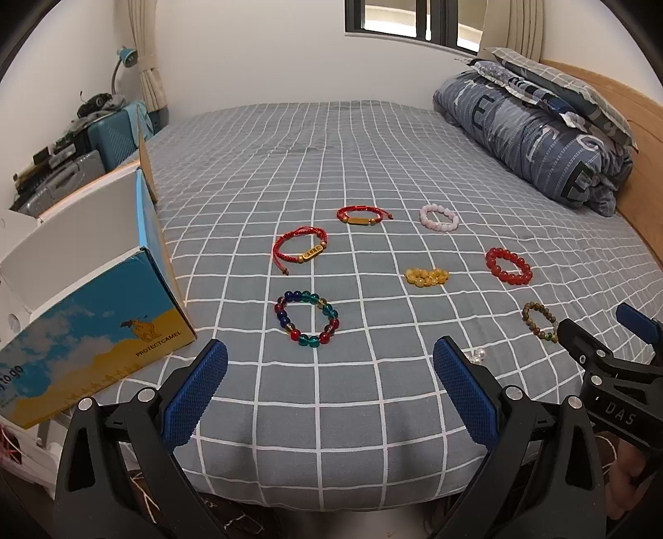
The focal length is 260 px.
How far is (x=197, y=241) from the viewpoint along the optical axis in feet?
1.076

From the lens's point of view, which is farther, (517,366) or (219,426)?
(517,366)

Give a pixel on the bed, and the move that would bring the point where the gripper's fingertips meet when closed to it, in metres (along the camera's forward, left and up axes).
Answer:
(332,166), offset (0.425, -0.005, 0.281)

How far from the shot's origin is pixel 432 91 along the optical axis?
3.192 feet

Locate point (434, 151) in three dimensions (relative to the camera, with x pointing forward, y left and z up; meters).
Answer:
(0.707, -0.335, 0.392)

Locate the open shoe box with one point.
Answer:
(95,307)

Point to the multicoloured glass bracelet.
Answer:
(307, 318)

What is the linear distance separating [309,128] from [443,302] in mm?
830

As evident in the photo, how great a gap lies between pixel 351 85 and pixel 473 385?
4.295 ft

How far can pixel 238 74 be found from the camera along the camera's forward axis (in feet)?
2.968

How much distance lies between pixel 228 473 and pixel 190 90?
1.489 m

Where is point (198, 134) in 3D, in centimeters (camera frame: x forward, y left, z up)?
(83.9, 54.6, 57.4)

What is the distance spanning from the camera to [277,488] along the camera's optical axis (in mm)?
131

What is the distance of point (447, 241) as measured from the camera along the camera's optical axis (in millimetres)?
333

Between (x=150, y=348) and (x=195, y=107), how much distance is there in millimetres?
1350

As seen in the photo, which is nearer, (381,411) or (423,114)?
(381,411)

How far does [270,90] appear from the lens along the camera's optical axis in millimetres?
982

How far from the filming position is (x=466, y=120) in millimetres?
803

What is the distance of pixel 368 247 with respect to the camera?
0.318m

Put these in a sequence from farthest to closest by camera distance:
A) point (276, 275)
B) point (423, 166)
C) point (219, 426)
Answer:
1. point (423, 166)
2. point (276, 275)
3. point (219, 426)
